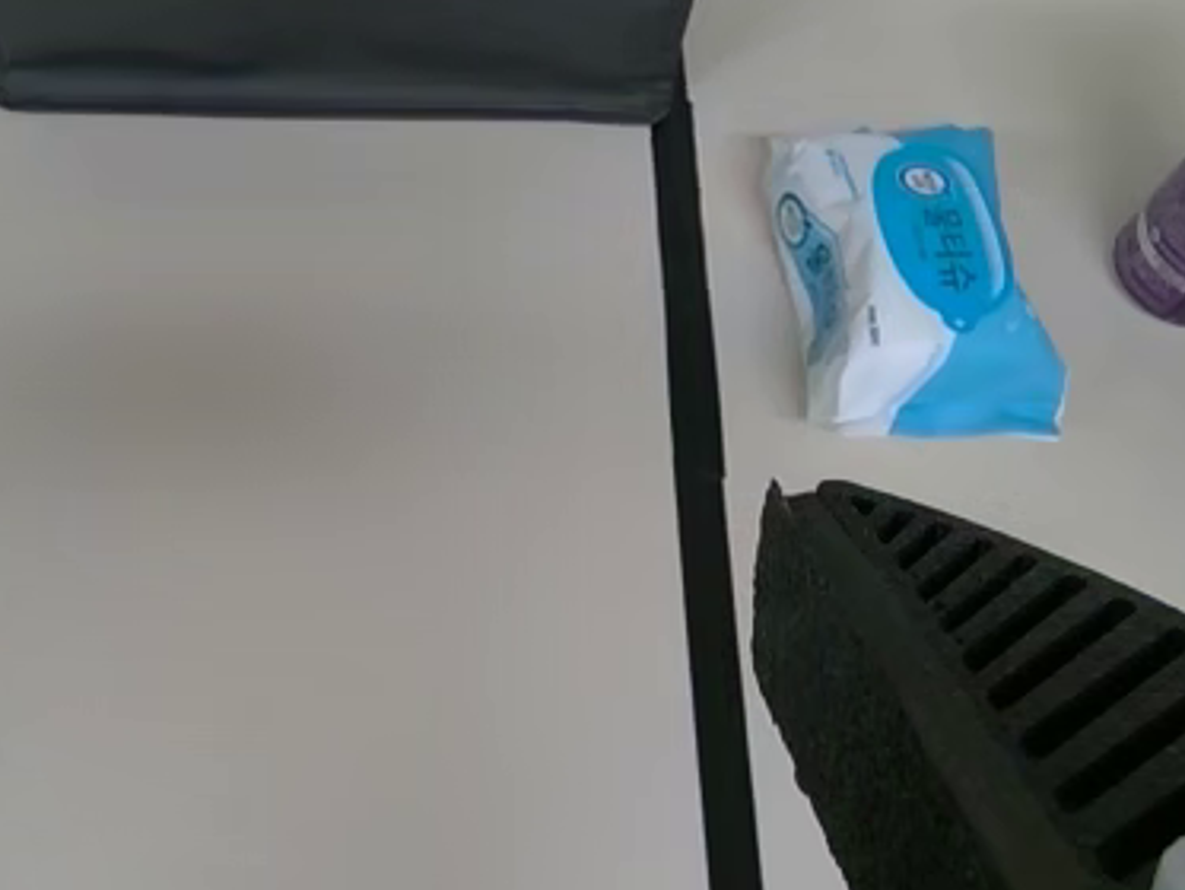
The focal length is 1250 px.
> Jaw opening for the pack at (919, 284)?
Approx. 8.1 cm.
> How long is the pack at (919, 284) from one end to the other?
Approx. 12.1 cm.
